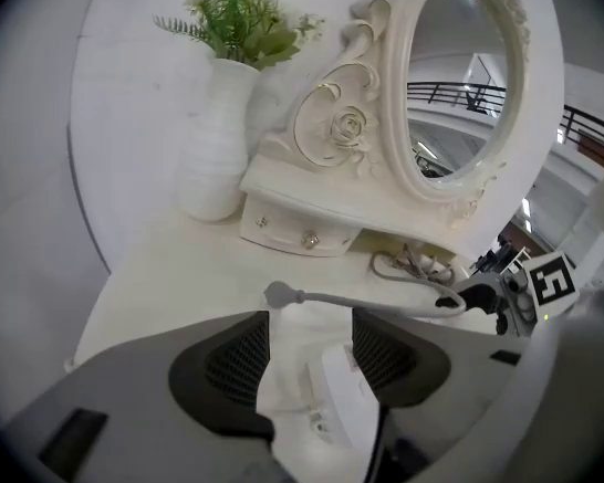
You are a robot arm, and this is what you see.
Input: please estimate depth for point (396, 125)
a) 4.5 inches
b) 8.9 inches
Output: b)
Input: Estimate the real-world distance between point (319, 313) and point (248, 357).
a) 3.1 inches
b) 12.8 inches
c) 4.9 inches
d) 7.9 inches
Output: c)
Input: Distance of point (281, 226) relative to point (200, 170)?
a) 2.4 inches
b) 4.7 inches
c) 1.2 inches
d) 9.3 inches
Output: b)
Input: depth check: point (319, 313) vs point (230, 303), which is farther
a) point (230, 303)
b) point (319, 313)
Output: b)
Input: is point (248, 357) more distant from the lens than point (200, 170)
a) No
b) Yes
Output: a)
